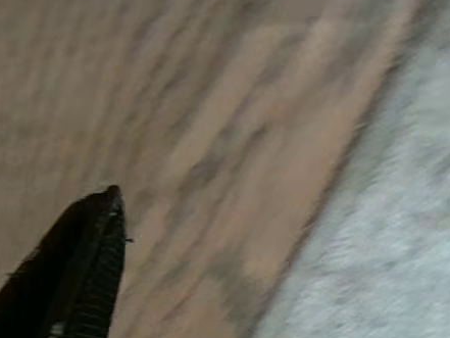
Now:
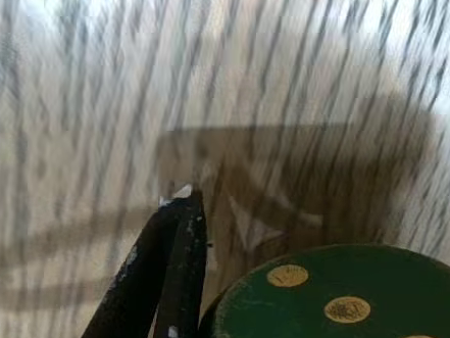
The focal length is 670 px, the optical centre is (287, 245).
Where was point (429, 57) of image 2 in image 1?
out of view
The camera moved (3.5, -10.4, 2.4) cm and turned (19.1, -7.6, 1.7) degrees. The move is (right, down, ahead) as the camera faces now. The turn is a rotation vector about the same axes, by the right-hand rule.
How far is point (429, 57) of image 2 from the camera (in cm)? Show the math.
In image 1: out of view, so can't triangulate
Depth ≈ 15.0 cm
